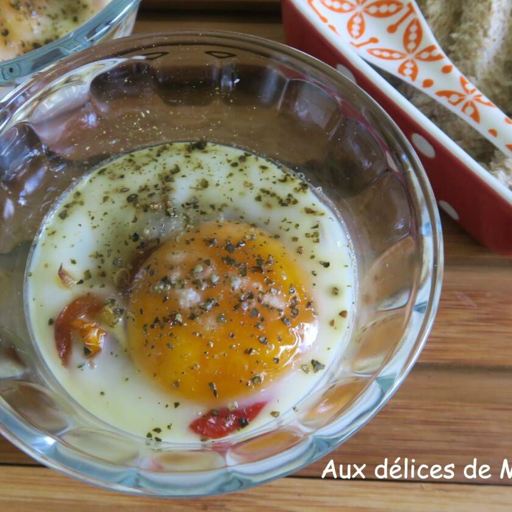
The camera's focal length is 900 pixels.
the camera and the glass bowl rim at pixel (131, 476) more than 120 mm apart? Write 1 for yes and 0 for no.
1
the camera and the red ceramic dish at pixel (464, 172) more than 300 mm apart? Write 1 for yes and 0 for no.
0
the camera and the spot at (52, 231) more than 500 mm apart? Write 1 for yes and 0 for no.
0
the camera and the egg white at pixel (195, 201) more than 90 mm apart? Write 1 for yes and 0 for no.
1
